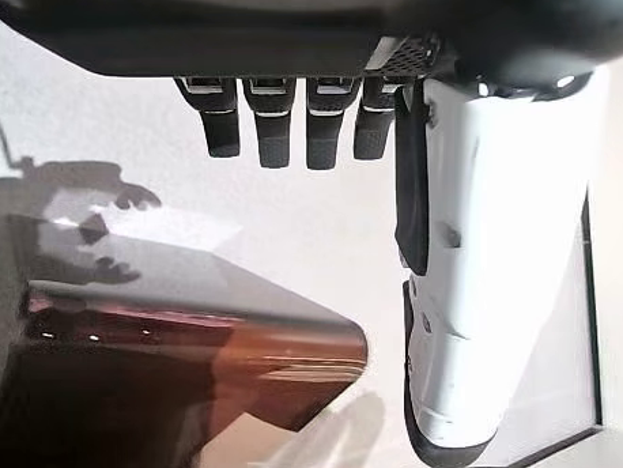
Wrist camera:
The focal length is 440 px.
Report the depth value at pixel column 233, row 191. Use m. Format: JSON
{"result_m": 0.743}
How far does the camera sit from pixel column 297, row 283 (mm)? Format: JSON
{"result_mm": 825}
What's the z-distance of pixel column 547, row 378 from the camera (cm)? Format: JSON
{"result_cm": 137.7}
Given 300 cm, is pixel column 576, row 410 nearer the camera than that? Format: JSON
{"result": true}
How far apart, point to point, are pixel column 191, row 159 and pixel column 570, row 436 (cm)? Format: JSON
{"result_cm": 145.7}
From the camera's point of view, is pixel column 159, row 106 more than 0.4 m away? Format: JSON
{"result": true}
